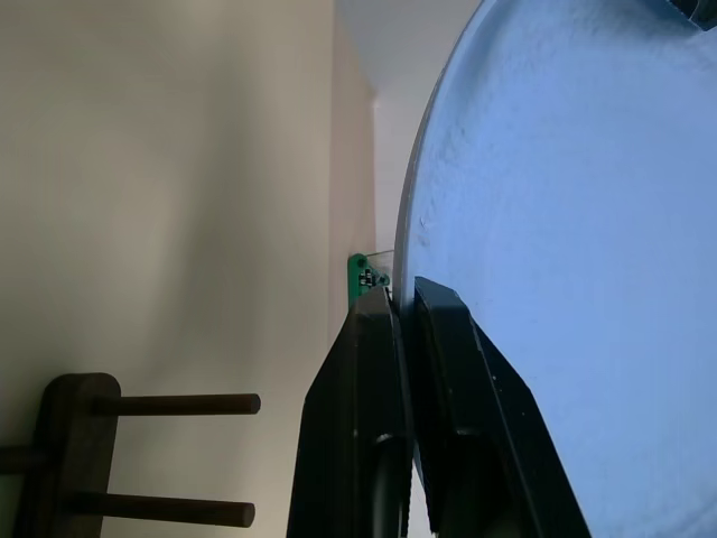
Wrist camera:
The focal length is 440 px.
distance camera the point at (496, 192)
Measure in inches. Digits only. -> 4.6
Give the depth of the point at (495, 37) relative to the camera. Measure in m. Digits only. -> 0.109
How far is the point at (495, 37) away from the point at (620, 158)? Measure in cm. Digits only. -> 6.0
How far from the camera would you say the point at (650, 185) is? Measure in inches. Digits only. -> 5.6
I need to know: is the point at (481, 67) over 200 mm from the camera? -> No
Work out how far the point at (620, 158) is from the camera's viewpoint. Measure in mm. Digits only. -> 137
